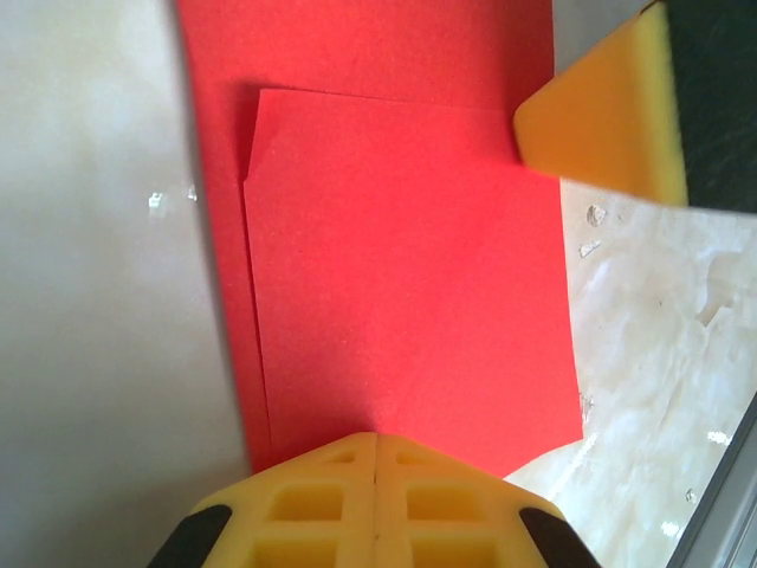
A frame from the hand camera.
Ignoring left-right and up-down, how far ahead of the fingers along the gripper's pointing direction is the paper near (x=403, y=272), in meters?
0.019
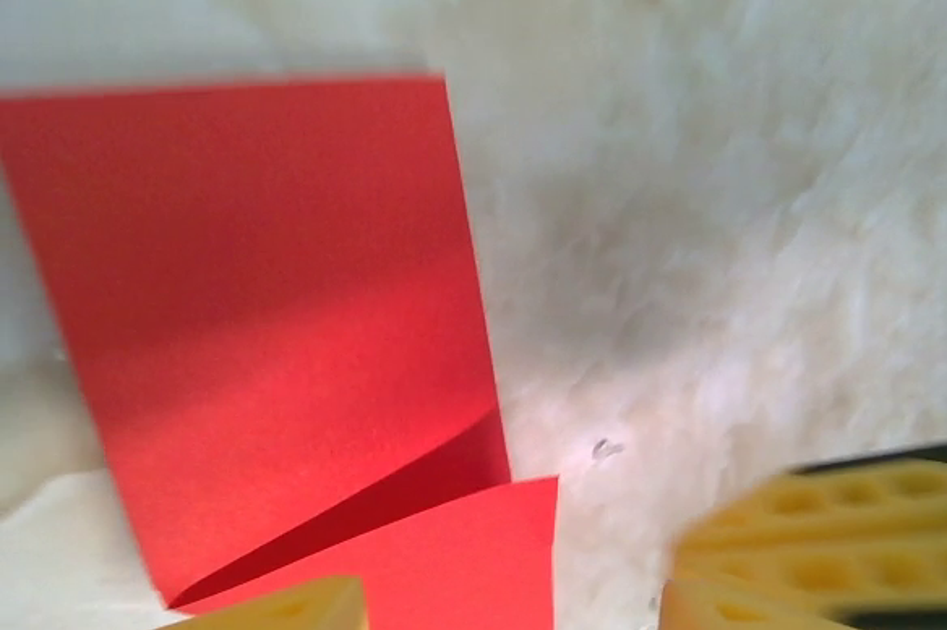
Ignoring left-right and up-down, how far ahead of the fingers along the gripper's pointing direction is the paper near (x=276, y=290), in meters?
0.070
